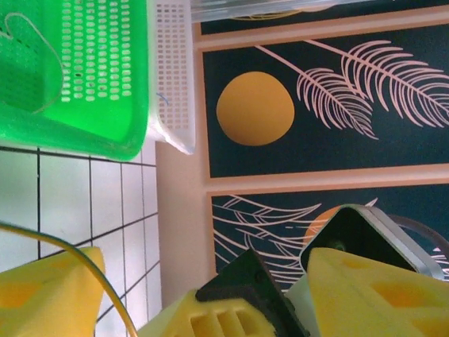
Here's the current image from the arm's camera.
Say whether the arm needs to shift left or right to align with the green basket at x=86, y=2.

left

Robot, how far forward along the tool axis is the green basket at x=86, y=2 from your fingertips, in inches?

11.4

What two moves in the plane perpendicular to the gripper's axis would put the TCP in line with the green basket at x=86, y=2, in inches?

left by 4.8 / up by 2.5

